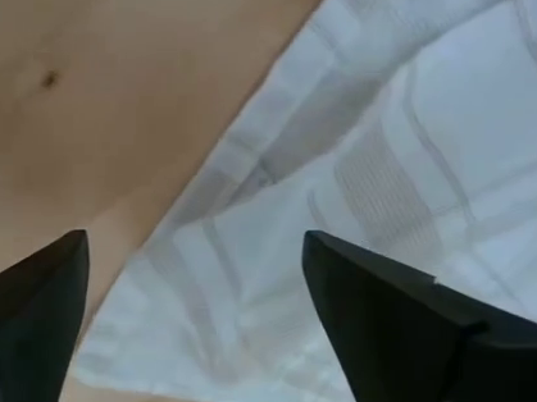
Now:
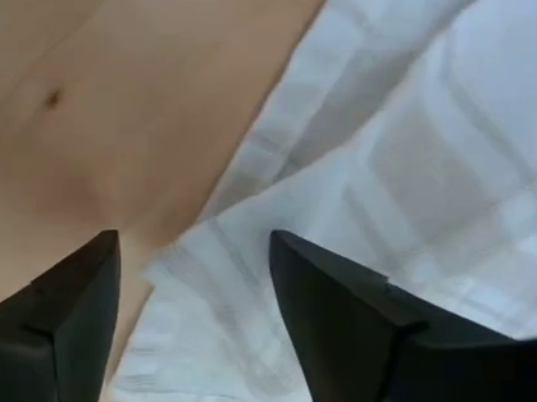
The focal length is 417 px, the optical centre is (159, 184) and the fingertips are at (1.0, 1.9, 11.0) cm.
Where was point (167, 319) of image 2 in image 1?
[133, 302]
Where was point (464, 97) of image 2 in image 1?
[418, 125]
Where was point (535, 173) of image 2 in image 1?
[467, 196]
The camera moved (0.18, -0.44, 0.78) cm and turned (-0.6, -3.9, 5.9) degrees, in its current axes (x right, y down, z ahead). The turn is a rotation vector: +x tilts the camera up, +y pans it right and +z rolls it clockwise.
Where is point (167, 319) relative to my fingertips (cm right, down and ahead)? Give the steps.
Match in image 1: (133, 302)
Lens distortion: small
Without the rotation = (133, 302) rotated by (0.6, 3.9, -5.9) degrees = (173, 298)
Parallax in y = 298 − 319 = -21 px
Pixels from centre = 298 − 184 = 114 px
Depth = (focal length × move down − pixels from centre × move ahead) / parallax = (417 × (-0.44) − 114 × 0.78) / (-21) = (-183.48 − 88.92) / (-21) = -272.4 / (-21) = 13.0 cm
Right of the camera = (x − centre x) × depth / focal length = (167 − 159) × 13.0 / 417 = 0.2 cm
Down from the camera = (y − centre y) × depth / focal length = (319 − 184) × 13.0 / 417 = 4.2 cm
Offset = (right, down, depth) − fingertips = (0.2, 4.2, 13.0) − (1.0, 1.9, 11.0) = (-0.8, 2.3, 2.0) cm
Between the fingers? no
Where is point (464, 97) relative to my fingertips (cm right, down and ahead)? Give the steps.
Match in image 1: (418, 125)
Lens distortion: small, but the point shifts too little to triangulate reliably
Depth ≈ 12.5 cm
Right of the camera ≈ 9.3 cm
Down from the camera ≈ -2.6 cm
Offset = (right, down, depth) − fingertips = (9.3, -2.6, 12.5) − (1.0, 1.9, 11.0) = (8.3, -4.5, 1.5) cm
Between the fingers? no
